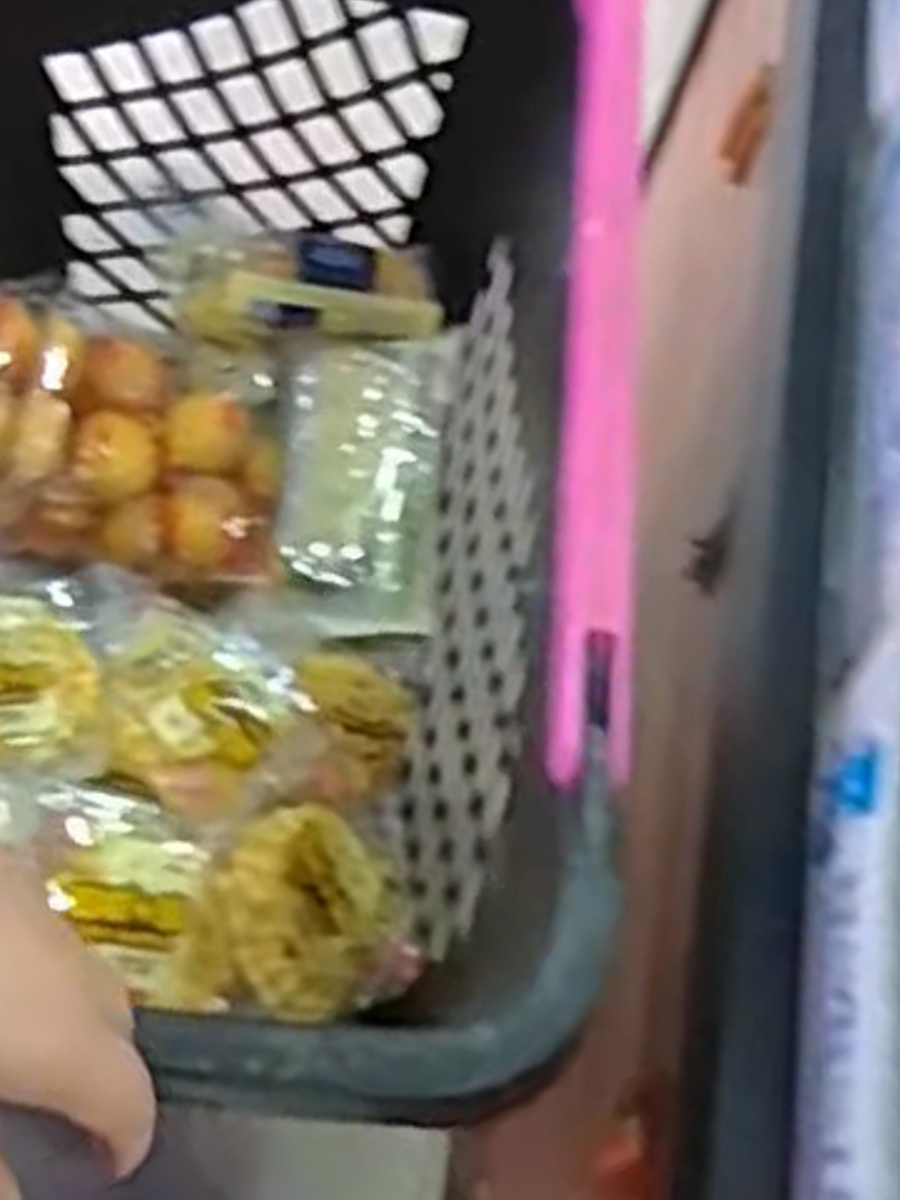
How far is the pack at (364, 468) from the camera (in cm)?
91.2
